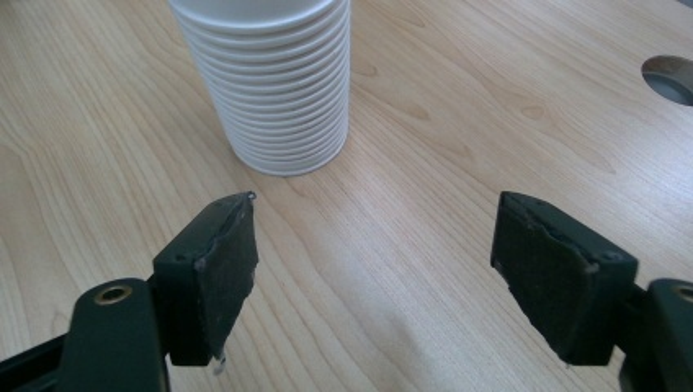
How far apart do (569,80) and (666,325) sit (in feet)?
0.767

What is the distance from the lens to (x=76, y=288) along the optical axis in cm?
17.2

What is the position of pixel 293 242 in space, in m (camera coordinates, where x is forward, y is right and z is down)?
(0.184, -0.027, 0.024)

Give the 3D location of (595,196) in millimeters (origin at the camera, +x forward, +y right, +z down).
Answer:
(198, 140, 1)

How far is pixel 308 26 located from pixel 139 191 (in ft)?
0.451

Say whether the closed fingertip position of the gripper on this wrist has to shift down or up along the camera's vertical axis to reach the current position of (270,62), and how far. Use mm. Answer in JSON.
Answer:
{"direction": "up", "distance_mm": 57}

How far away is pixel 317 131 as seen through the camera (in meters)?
0.180

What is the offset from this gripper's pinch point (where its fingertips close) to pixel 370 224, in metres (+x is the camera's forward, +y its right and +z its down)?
(0.077, 0.004, 0.009)

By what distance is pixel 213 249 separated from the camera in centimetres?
7.2

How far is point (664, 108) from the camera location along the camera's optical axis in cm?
22.9

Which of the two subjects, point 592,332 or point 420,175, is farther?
point 420,175

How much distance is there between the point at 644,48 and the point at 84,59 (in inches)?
15.93

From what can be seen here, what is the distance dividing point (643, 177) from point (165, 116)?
29.0 centimetres

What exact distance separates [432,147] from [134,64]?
21.3 centimetres

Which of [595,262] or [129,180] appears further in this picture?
[129,180]

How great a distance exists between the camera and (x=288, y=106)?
0.157m

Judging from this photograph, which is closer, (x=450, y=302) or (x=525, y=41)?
(x=450, y=302)

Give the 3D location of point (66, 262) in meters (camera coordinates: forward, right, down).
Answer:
(0.178, -0.142, 0.034)

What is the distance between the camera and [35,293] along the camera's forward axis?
0.171 m

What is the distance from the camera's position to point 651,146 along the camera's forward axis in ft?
0.706

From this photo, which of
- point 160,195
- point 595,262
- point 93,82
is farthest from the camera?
point 93,82

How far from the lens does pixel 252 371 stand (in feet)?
0.508

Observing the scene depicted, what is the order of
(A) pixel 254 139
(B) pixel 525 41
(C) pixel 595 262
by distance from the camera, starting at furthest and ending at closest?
(B) pixel 525 41 > (A) pixel 254 139 > (C) pixel 595 262

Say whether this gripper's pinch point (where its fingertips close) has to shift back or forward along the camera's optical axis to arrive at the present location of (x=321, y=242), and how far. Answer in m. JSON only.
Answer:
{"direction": "forward", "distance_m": 0.072}

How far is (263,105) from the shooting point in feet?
0.509

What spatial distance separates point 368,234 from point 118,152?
6.18 inches

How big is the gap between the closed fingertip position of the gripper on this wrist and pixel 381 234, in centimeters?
7.6
